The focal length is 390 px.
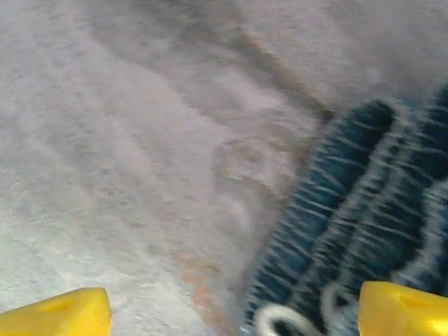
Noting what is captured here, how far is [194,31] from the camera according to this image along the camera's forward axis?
0.628ft

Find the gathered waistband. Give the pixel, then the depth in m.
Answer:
(380, 209), 0.184 m

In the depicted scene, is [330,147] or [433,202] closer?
[433,202]

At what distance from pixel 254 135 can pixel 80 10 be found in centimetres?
10.3

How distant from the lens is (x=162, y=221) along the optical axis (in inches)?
7.62

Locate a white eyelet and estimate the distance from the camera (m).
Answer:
(287, 328), 0.179 m

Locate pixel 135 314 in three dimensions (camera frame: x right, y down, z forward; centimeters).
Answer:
(-4.4, 7.2, 19.3)

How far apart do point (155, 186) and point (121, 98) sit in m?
0.045

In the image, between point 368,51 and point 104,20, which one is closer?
point 104,20

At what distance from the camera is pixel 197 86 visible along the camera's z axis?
0.194m

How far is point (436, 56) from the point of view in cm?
24.5

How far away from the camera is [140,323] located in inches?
7.63

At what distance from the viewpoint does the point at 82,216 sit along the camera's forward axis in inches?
7.11

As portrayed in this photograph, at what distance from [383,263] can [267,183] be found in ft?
0.228

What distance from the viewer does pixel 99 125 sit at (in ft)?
0.590

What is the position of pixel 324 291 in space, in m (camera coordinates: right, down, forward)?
(0.047, 0.058, 0.183)

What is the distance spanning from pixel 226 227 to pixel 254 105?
6.6cm

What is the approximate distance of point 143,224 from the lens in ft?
0.625
